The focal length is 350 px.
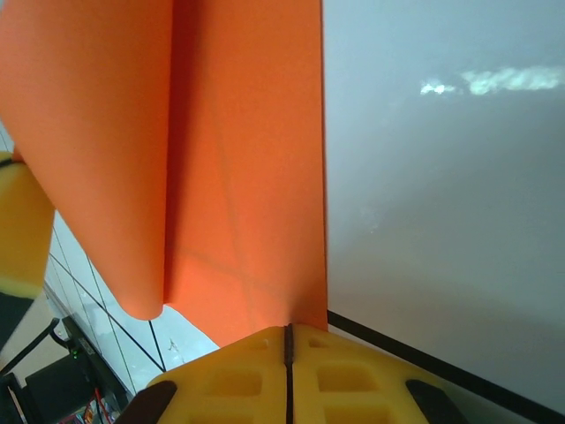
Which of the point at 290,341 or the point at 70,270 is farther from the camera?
the point at 70,270

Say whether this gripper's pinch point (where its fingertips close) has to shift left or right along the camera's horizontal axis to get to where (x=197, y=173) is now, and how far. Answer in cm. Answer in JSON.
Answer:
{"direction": "left", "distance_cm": 2.6}

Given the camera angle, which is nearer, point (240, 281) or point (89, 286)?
point (240, 281)

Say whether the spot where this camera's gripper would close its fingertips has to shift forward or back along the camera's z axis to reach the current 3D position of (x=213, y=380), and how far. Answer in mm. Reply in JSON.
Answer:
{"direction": "back", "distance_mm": 26}

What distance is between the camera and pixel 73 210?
9.6cm

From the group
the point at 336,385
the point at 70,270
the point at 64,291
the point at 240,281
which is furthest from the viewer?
the point at 64,291

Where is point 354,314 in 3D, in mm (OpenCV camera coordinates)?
(15, 21, 74)

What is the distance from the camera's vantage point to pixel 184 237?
0.400ft

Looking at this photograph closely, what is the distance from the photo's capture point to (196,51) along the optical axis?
81 mm

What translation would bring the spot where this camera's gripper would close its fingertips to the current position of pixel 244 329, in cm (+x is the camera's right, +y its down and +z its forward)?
(-1.5, 0.3, 2.1)

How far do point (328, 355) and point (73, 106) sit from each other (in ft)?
0.247

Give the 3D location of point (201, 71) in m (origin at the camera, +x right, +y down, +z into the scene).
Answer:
(-0.019, -0.034, 0.082)

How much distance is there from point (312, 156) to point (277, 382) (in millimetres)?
42

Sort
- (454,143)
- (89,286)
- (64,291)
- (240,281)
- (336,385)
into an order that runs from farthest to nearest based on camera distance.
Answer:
(64,291) > (89,286) > (240,281) > (336,385) > (454,143)

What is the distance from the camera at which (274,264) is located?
0.089 m

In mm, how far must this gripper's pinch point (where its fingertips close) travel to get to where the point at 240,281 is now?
23

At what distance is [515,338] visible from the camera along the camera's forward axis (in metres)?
0.051

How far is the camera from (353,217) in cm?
6.6

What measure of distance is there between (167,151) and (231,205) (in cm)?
3.2

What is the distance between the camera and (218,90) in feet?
0.263

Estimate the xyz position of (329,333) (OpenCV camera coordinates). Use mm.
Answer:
(11, 28, 82)

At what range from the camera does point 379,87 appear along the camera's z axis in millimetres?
54

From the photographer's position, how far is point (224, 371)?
0.228 feet

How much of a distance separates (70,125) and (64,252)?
0.305 m

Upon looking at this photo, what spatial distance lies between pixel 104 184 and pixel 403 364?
82mm

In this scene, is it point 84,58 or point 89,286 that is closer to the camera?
point 84,58

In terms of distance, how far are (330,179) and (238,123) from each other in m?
0.027
